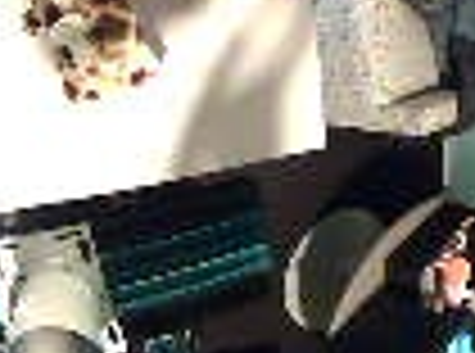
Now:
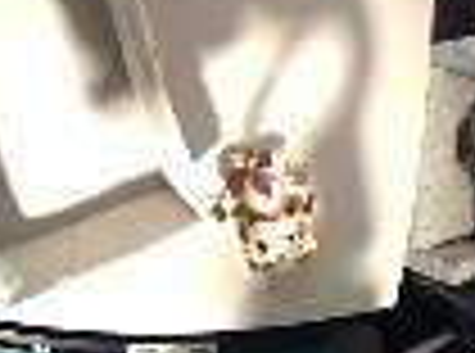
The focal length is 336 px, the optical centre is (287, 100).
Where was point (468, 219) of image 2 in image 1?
[429, 66]
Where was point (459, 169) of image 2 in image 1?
[406, 11]
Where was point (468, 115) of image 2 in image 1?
out of view
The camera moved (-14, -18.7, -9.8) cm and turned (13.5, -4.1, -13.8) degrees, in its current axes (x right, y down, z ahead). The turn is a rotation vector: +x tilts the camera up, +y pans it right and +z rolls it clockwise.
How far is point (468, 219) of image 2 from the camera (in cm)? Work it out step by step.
In image 1: (429, 66)
Lens distortion: too large to triangulate
Depth ≈ 116.9 cm
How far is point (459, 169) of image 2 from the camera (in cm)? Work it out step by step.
In image 1: (406, 11)
Lens distortion: too large to triangulate
Depth ≈ 114.0 cm
